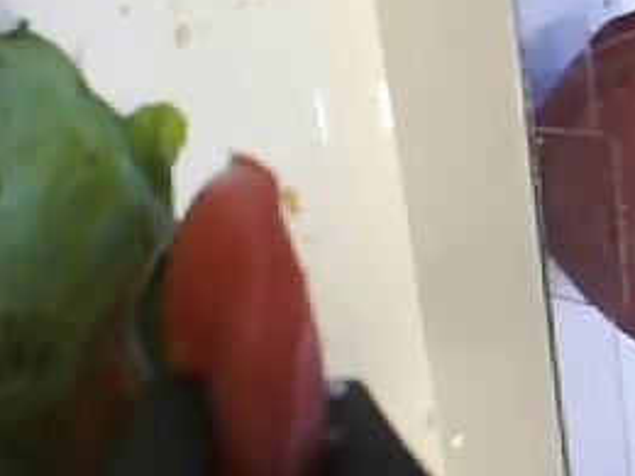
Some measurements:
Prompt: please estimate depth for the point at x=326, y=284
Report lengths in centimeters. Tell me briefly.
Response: Depth: 22.0 centimetres.

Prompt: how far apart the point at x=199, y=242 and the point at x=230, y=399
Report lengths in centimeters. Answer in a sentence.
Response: That's roughly 1.5 centimetres.

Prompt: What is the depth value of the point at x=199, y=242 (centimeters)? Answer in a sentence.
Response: Its depth is about 11.3 centimetres.

